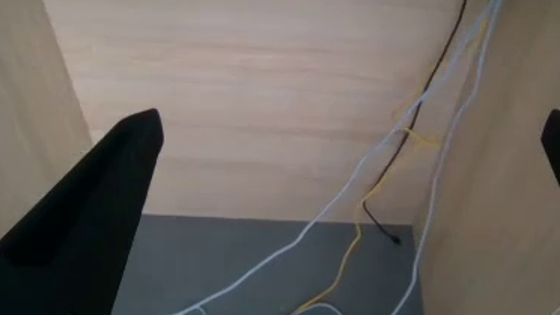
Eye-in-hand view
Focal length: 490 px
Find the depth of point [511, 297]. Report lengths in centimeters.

69.6cm.

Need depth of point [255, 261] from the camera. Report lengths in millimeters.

1148mm.

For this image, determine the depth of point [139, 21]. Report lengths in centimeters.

83.4cm.

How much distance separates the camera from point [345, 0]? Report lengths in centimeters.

78.0cm.

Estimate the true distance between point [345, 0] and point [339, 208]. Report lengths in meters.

0.542m.

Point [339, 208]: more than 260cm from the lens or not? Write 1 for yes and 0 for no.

0

